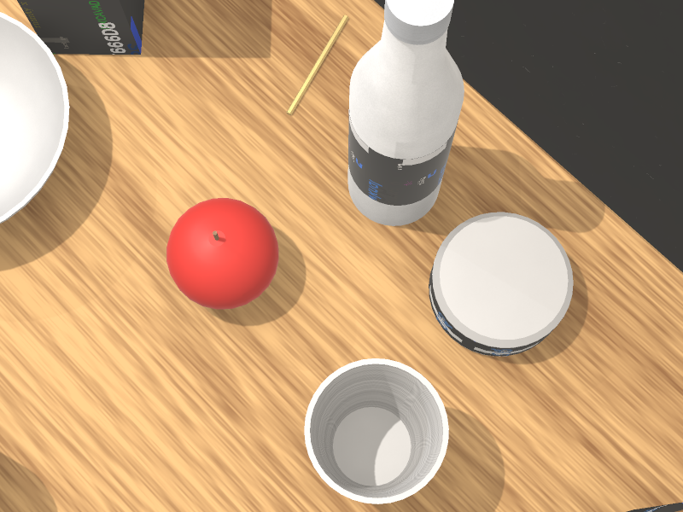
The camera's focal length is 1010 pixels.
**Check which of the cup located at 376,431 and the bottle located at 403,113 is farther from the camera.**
The cup.

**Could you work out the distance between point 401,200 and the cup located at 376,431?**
About 5.5 inches.

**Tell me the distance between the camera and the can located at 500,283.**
About 23.9 inches.

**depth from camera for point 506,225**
About 24.3 inches.

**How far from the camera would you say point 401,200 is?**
About 23.8 inches.

